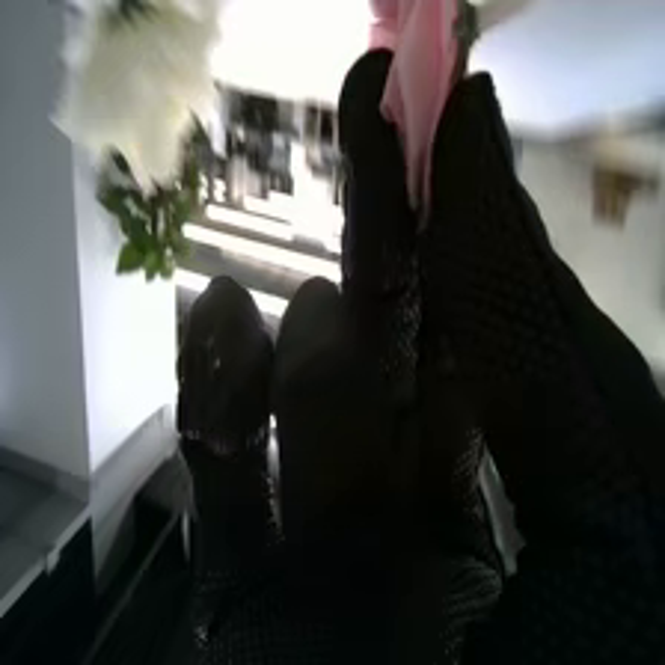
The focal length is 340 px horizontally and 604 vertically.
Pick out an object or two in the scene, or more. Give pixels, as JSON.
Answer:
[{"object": "white bloom", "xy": [138, 81]}]

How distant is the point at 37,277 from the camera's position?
247.6cm

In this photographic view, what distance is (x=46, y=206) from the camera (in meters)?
2.416

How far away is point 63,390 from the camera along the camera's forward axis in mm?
2579

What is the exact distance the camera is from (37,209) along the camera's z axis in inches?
95.17

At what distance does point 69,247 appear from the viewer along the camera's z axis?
8.059 ft

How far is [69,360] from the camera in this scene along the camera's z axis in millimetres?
2553

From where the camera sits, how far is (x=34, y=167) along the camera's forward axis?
7.810 ft
